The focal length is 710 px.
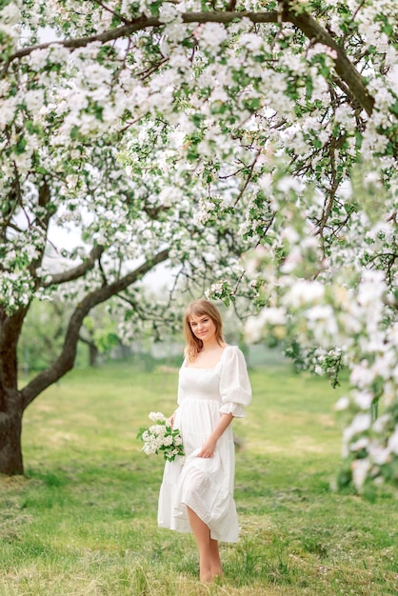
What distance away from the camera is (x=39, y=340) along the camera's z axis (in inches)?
1404

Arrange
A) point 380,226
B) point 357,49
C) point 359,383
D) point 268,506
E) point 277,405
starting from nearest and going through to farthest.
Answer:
point 359,383 < point 380,226 < point 357,49 < point 268,506 < point 277,405

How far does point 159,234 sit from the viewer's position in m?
10.4

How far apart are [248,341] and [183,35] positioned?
2265 millimetres

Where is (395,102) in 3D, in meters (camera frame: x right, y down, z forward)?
(1.26, -1.26, 4.55)

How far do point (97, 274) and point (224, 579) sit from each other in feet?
23.6

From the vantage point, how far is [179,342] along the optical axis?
36.4 m

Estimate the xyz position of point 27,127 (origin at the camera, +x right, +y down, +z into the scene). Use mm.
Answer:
(-1040, -1034, 4285)

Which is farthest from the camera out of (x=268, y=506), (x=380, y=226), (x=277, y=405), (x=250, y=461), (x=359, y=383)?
(x=277, y=405)

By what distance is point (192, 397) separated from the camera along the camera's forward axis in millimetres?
6039

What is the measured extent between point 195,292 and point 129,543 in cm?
1477

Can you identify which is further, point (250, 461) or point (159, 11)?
point (250, 461)

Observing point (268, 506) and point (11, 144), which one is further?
point (268, 506)

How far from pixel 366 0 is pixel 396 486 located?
315cm

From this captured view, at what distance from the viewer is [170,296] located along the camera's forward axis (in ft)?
37.8

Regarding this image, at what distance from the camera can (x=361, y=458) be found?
3.19 metres

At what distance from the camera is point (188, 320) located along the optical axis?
20.4ft

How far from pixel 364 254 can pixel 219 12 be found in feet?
9.88

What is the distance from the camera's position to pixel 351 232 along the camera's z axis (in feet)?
34.4

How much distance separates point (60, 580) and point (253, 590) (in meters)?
1.59

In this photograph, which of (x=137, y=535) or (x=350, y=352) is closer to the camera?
(x=350, y=352)

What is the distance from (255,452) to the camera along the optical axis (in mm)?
16125

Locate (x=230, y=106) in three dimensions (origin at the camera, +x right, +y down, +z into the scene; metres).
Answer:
(0.20, -1.19, 4.39)
